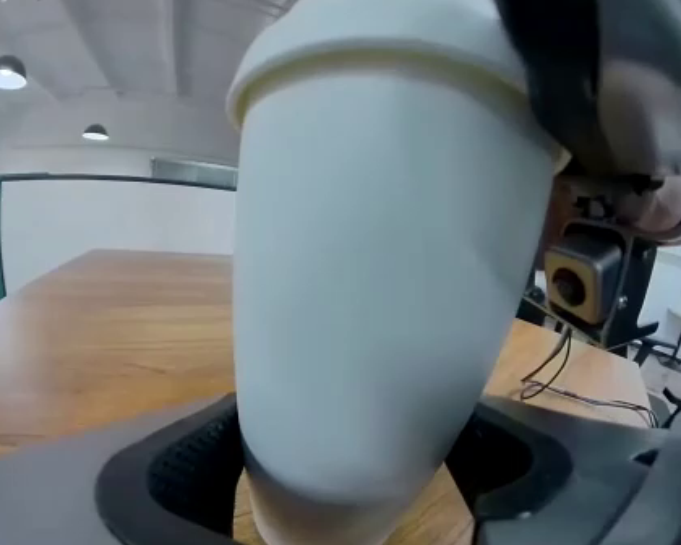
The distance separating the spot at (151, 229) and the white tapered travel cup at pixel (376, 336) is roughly 90.6 cm.
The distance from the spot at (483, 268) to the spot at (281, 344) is 6.3 cm.
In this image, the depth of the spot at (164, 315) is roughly 29.9 cm.
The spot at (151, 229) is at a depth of 69.2 cm.
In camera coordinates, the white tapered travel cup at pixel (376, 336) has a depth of 6.4 cm.
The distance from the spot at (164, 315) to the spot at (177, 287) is 13.6 cm.
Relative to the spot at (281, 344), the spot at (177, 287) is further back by 34.4 cm.
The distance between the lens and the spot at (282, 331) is 7.1 cm.
